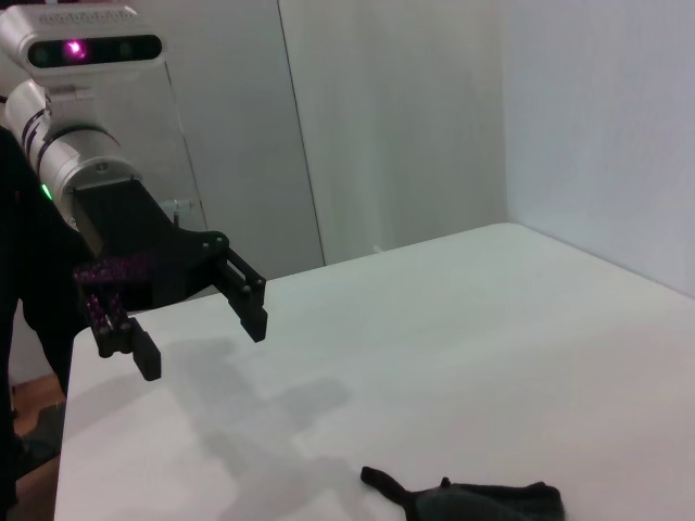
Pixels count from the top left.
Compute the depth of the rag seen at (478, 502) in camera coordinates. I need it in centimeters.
~39cm

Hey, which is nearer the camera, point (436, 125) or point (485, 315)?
point (485, 315)

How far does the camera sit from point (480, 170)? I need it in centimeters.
~117cm

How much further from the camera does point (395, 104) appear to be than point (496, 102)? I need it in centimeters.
~34cm

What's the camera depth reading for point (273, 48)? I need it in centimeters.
~201cm

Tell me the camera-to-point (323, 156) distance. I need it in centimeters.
~198cm

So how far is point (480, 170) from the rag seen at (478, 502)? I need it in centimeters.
~85cm

